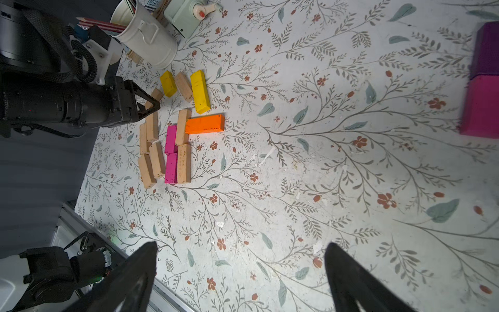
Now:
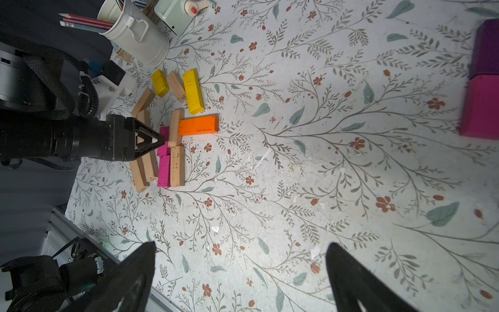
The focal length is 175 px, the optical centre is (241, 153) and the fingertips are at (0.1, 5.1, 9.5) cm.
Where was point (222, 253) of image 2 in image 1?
[227, 247]
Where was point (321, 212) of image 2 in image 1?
[324, 208]
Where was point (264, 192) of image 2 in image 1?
[268, 189]
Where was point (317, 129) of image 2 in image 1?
[320, 128]
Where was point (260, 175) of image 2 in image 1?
[264, 172]
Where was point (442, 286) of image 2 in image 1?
[442, 280]
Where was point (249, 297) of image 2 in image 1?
[252, 290]
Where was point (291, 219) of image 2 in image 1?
[294, 215]
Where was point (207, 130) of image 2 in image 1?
[213, 129]
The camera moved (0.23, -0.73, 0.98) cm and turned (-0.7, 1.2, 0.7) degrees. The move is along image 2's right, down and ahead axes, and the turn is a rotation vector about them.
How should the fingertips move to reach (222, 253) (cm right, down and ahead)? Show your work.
Match in image 1: (227, 247)
Lens distortion: small
Corrected for the turn = (227, 247) rotated by (0.7, -1.2, -0.7) degrees = (225, 245)
Shift in y = 245 - 253 = -8 px, too small to triangulate
Estimated depth ≈ 29.3 cm
Right of the camera ≈ -3.1 cm
Down from the camera ≈ 15.7 cm
Offset = (right, down, depth) - fingertips = (-3.1, 15.7, 29.3) - (0.1, 5.1, 9.5) = (-3.2, 10.6, 19.8) cm
If I closed now, would that point be between the fingertips? no
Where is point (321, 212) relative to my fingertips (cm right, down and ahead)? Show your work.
Match in image 1: (324, 208)
Lens distortion: small
Corrected for the turn = (324, 208) rotated by (0.7, -1.2, -0.7) degrees = (320, 204)
Shift in y = 204 - 212 = -8 px, too small to triangulate
Estimated depth ≈ 24.2 cm
Right of the camera ≈ 11.1 cm
Down from the camera ≈ 7.6 cm
Offset = (right, down, depth) - fingertips = (11.1, 7.6, 24.2) - (0.1, 5.1, 9.5) = (11.0, 2.5, 14.7) cm
If I closed now, would that point be between the fingertips? no
